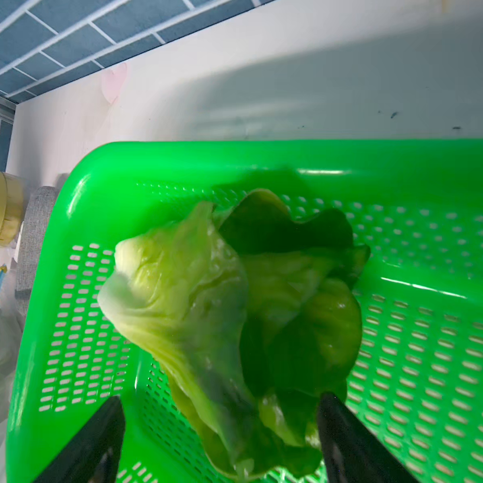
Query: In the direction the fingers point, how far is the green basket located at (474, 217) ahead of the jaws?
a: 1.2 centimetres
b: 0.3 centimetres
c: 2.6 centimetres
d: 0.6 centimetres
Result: c
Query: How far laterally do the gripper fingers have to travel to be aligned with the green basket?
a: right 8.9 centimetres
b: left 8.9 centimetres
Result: a
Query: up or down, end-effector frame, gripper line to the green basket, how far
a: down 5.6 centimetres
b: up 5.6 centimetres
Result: b
